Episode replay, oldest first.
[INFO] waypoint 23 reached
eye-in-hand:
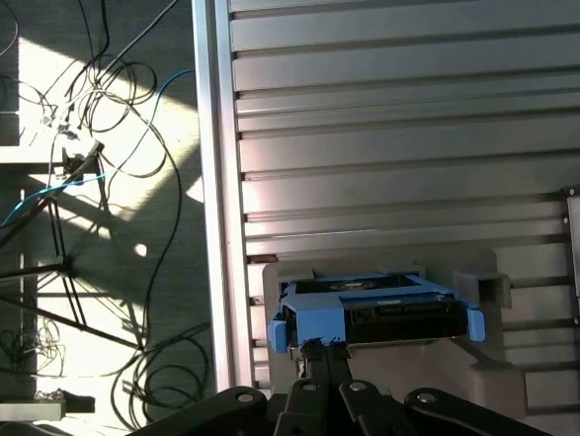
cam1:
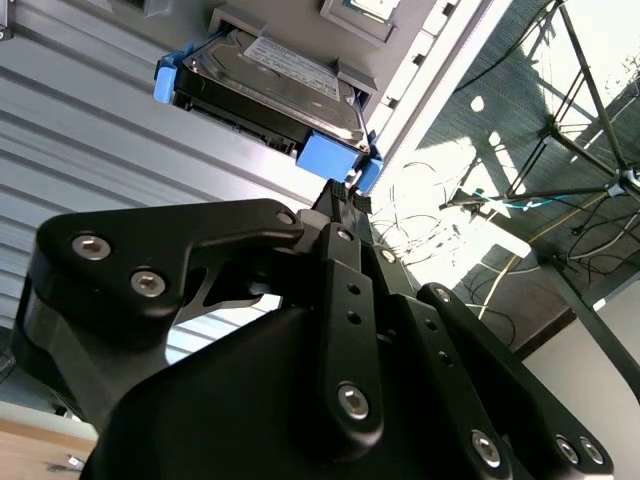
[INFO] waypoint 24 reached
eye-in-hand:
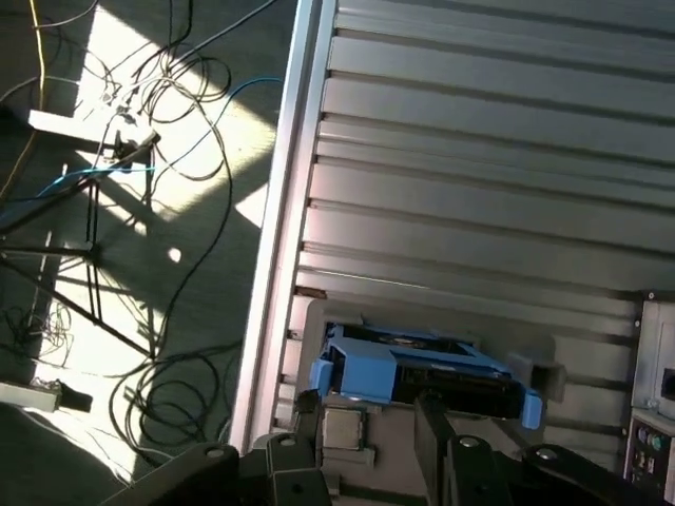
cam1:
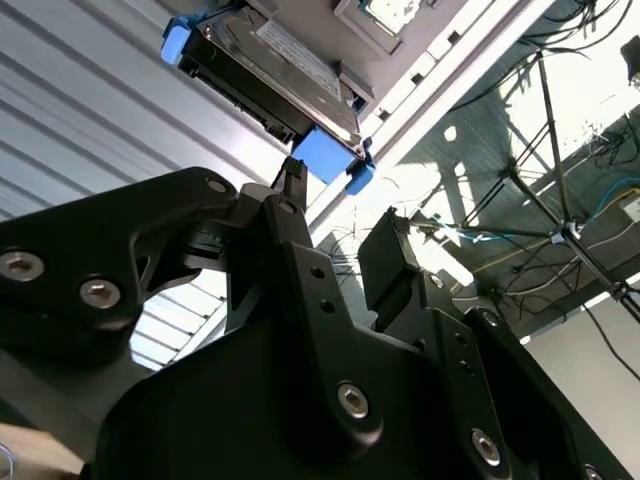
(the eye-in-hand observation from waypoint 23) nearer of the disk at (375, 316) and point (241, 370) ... the disk at (375, 316)
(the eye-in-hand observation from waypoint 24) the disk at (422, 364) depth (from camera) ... 224 mm
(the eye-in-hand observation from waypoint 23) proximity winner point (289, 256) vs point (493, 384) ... point (493, 384)
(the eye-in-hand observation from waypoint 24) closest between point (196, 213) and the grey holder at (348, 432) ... the grey holder at (348, 432)
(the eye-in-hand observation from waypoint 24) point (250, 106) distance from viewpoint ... 1218 mm
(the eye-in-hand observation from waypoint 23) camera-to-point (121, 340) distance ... 1176 mm
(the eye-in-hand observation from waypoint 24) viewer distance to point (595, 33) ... 372 mm
